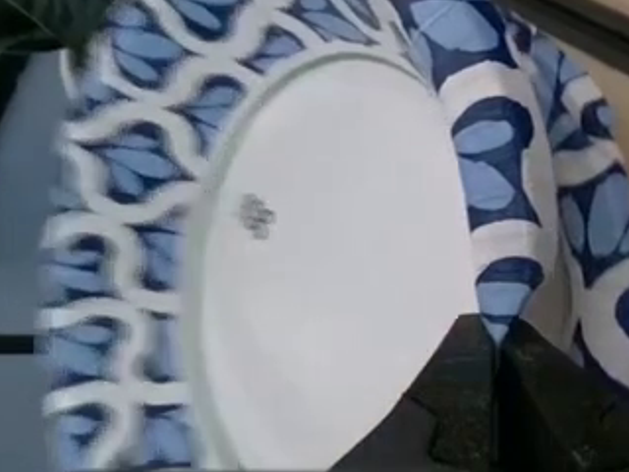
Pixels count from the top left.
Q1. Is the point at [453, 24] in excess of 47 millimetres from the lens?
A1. Yes.

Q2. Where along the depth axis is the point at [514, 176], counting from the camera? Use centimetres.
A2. Its depth is about 10.4 centimetres.

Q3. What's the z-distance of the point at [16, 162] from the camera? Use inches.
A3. 23.4 inches.

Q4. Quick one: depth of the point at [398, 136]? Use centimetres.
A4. The camera is 15.7 centimetres from the point at [398, 136].

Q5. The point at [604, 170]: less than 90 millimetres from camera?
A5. No.

